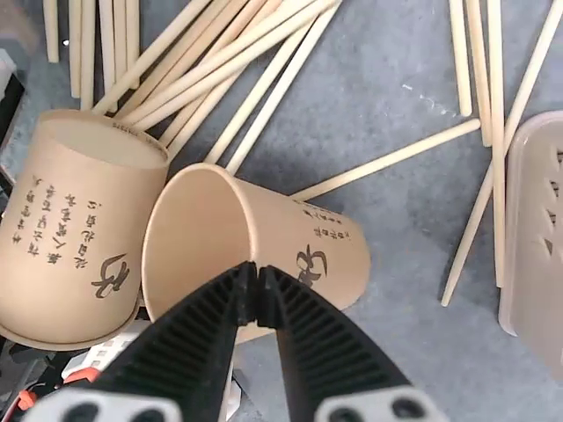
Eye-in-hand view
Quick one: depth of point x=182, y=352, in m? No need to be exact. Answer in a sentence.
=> Point x=182, y=352 appears at a camera distance of 0.09 meters.
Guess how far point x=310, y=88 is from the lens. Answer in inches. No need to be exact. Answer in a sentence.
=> The distance between the lens and point x=310, y=88 is 8 inches.
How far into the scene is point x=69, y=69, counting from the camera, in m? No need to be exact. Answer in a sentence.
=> From the viewpoint of this photo, point x=69, y=69 is 0.19 meters away.
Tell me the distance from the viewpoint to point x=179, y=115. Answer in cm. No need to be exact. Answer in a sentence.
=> Point x=179, y=115 sits 20 centimeters from the camera.
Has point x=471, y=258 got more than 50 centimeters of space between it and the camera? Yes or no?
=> no
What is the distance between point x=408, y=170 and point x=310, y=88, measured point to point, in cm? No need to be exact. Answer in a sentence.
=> Taking depth into account, point x=408, y=170 and point x=310, y=88 are 7 centimeters apart.
